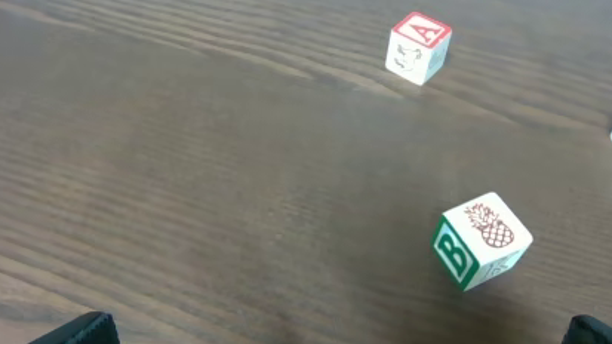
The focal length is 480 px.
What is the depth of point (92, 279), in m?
0.220
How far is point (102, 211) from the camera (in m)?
0.243
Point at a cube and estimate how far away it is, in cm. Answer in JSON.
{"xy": [482, 242], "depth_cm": 21.0}
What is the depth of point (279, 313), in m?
0.216
